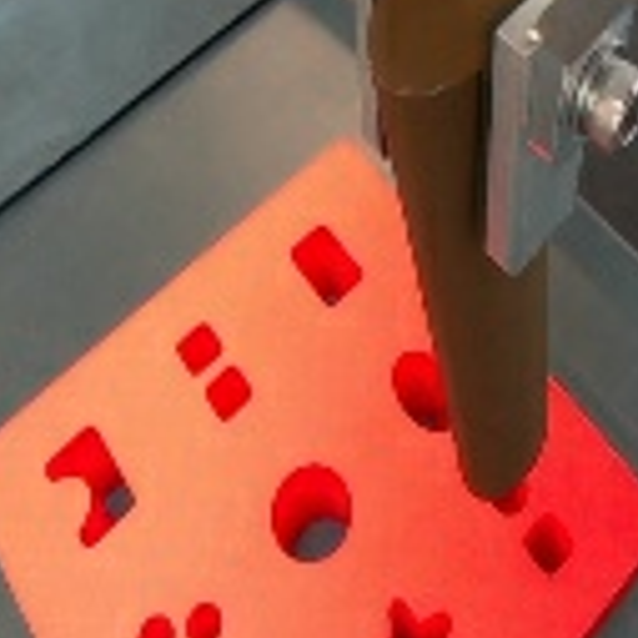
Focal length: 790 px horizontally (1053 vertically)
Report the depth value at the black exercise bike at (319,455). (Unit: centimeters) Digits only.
Black exercise bike not visible.

Point to the peg.
(474,293)

